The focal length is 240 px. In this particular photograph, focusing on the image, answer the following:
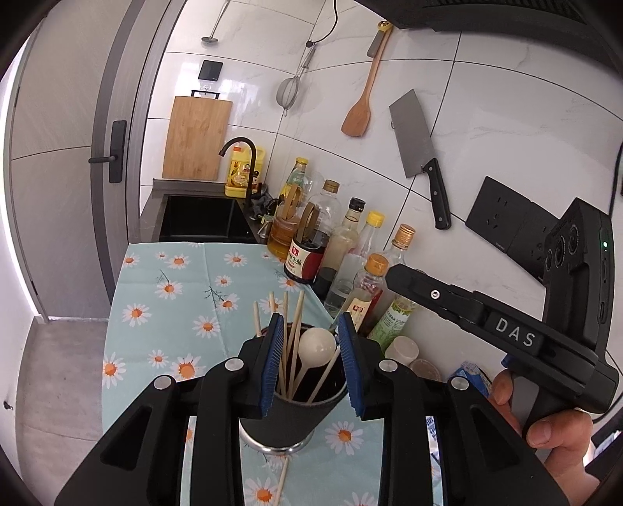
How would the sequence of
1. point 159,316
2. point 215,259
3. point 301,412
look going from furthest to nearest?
point 215,259 > point 159,316 > point 301,412

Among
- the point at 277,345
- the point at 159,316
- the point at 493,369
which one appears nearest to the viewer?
the point at 277,345

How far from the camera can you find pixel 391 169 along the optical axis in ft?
1.521

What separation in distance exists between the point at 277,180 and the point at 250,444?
0.941m

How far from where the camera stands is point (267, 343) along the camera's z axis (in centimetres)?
9.7

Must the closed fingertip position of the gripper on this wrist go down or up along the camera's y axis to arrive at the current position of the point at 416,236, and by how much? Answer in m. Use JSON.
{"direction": "up", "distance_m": 0.080}

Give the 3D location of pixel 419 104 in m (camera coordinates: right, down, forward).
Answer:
(0.206, -0.301, 0.361)

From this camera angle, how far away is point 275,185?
0.997m

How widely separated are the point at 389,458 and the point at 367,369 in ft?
0.122

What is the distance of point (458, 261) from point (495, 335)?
0.316 m

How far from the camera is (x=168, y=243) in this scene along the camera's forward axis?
57.5 cm

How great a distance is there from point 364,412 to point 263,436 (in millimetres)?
249

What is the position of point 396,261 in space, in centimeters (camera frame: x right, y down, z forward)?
(14.7, 0.2, 40.7)

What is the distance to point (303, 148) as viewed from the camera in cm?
78.7

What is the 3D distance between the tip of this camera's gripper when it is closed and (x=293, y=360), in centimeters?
14.8

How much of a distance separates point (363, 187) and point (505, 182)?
0.330 meters

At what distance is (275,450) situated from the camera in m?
0.246

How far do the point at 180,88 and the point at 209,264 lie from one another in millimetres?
768

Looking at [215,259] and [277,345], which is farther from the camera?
[215,259]

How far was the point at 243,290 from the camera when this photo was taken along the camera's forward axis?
0.522m

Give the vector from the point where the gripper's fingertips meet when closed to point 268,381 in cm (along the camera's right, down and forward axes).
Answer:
(-1.6, 0.9, -5.2)

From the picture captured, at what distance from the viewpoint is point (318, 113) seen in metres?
0.700

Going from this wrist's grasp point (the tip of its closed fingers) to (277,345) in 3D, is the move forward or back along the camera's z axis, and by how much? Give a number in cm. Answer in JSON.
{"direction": "back", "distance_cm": 2.7}

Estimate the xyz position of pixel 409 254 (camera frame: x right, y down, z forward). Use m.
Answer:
(0.183, -0.011, 0.433)

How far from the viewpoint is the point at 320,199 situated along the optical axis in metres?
0.540

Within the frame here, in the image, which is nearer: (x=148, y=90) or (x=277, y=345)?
(x=277, y=345)

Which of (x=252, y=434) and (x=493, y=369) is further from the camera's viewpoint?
(x=493, y=369)
